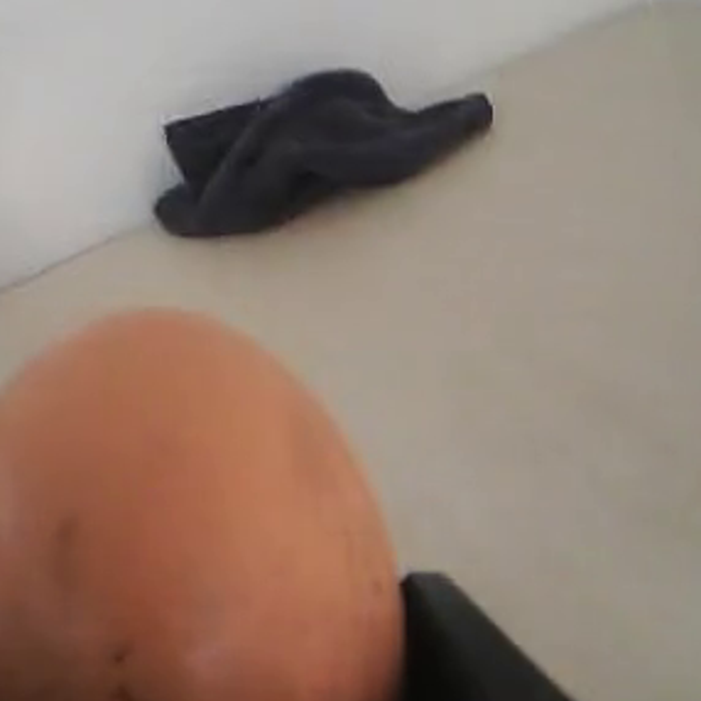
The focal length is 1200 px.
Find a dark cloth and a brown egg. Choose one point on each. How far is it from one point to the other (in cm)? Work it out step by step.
Dark cloth: at (261, 162), depth ≈ 72.7 cm
Brown egg: at (172, 628), depth ≈ 9.3 cm
Difference across the image ≈ 13.8 cm
Depth difference = 72.7 - 9.3 = 63.4 cm
Total distance = sqrt(difference across the image^2 + depth difference^2) = sqrt(13.8^2 + 63.4^2) = 64.9 cm
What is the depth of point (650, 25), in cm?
84.1
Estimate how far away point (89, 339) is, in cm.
11.6
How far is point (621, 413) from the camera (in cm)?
45.5
